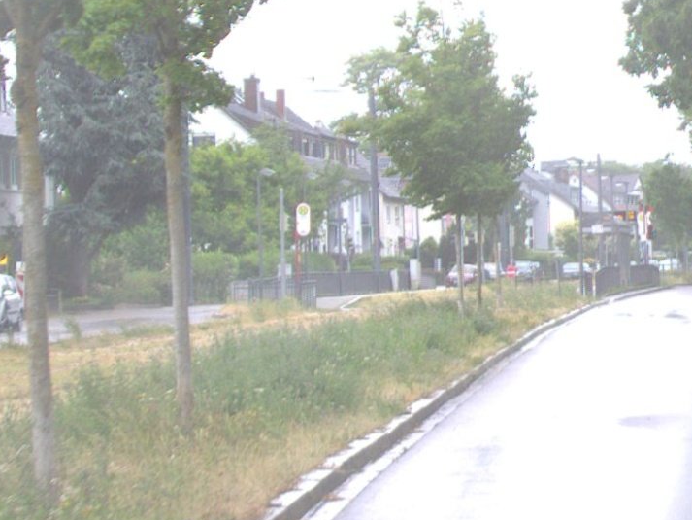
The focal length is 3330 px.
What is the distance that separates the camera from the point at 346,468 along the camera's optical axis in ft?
70.0

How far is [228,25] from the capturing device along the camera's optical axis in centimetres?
2320

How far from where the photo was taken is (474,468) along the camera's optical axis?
23.3 meters

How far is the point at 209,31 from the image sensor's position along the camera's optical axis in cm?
2313

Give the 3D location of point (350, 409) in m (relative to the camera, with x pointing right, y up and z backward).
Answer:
(0.04, -1.19, -26.72)

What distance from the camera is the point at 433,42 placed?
5775 centimetres

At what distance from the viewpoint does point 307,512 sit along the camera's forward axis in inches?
709

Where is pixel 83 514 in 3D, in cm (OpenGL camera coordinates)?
(-124, -120, -1588)

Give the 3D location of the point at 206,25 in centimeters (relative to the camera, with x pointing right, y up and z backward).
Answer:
(-97, 161, -2315)

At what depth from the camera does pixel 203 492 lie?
1790cm

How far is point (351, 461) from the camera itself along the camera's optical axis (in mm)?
21702

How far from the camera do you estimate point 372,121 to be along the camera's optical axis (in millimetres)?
57769
